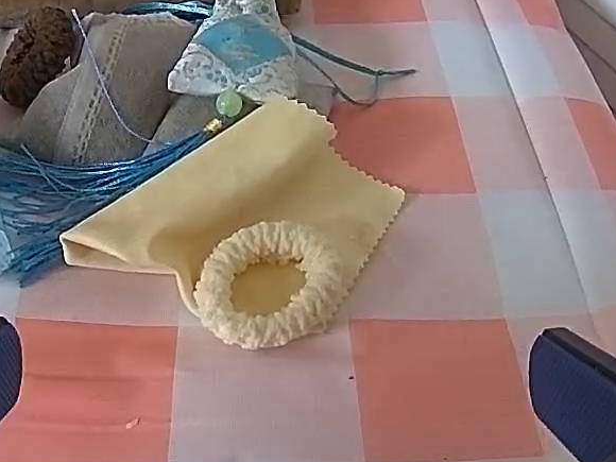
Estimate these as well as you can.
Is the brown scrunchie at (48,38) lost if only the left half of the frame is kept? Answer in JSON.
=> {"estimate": "no"}
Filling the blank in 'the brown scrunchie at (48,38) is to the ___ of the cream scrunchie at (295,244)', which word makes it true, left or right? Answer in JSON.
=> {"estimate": "left"}
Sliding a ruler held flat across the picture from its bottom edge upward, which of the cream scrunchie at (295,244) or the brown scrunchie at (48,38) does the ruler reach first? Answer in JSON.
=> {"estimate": "the cream scrunchie"}
